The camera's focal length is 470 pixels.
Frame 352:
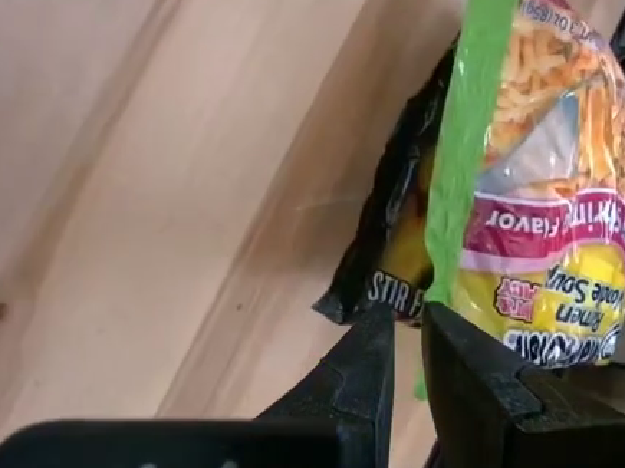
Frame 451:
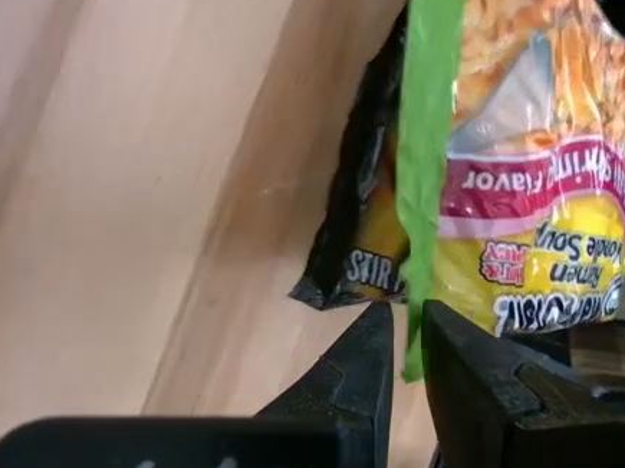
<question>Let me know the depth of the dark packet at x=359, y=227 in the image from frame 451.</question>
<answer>12.2 cm</answer>
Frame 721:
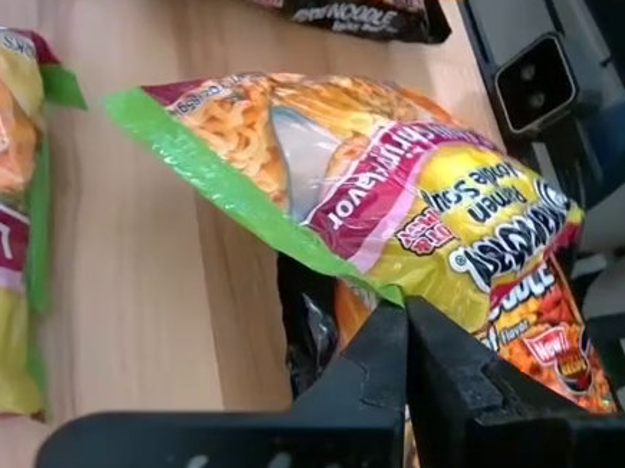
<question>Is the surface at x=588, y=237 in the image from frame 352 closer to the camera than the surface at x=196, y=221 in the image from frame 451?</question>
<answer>nope</answer>
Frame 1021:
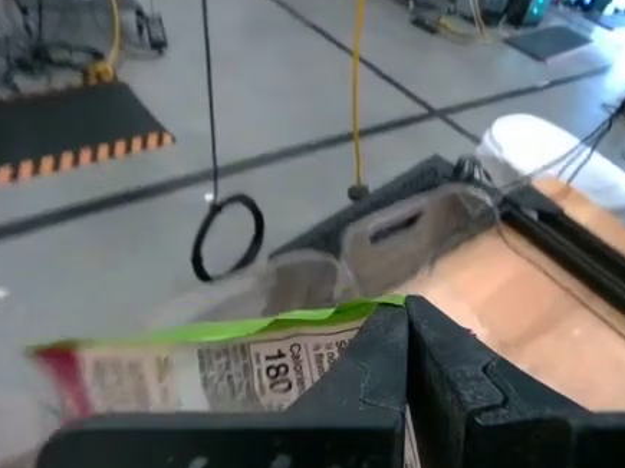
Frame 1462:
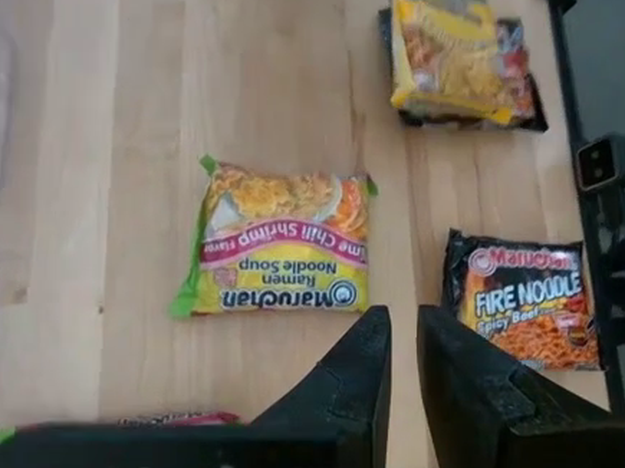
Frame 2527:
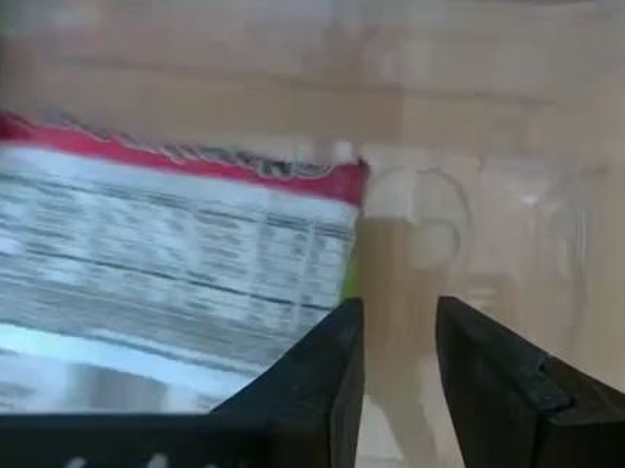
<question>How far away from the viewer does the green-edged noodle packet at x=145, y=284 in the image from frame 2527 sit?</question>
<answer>14.9 cm</answer>
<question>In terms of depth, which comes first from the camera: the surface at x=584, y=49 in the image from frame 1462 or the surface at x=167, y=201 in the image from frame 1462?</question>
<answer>the surface at x=167, y=201 in the image from frame 1462</answer>
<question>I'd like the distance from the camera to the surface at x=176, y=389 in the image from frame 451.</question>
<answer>12.1 cm</answer>
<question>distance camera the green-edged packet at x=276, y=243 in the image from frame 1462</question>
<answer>33.1 cm</answer>
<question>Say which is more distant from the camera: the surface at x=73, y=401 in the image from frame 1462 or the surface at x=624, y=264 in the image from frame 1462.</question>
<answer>the surface at x=624, y=264 in the image from frame 1462</answer>
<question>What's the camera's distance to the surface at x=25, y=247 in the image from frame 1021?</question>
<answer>144.0 cm</answer>
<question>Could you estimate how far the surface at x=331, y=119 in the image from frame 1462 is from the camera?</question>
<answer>40.1 cm</answer>
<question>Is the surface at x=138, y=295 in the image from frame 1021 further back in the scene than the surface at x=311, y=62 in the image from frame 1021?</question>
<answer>nope</answer>
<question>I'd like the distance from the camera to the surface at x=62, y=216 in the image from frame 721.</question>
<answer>16.0 cm</answer>
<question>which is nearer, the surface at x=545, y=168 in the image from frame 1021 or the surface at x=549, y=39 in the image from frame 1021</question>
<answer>the surface at x=545, y=168 in the image from frame 1021</answer>
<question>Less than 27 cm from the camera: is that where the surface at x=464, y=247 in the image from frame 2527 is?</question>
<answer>yep</answer>
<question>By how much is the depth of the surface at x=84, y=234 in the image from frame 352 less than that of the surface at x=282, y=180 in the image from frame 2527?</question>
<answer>4.8 cm</answer>
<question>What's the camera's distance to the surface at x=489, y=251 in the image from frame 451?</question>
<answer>11.9 cm</answer>
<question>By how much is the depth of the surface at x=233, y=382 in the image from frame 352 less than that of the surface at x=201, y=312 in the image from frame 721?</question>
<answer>2.9 cm</answer>
